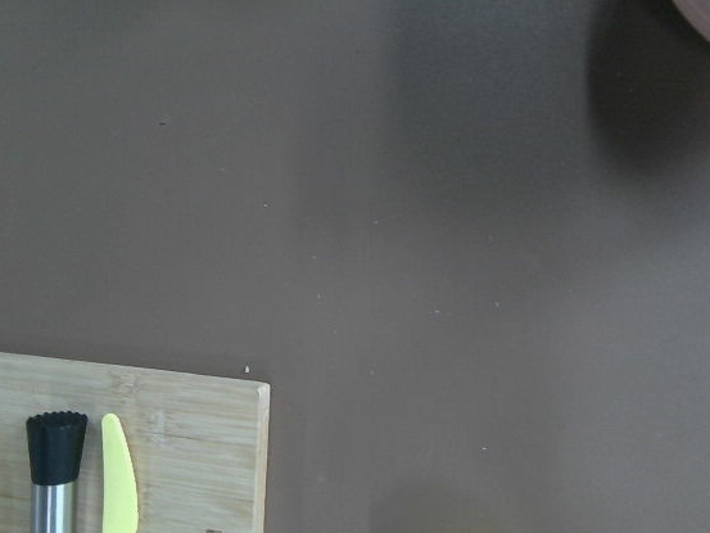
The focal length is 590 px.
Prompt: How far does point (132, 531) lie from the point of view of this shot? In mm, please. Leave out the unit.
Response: 346

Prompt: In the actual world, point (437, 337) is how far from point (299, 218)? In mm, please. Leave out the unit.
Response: 105

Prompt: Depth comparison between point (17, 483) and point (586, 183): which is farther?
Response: point (17, 483)

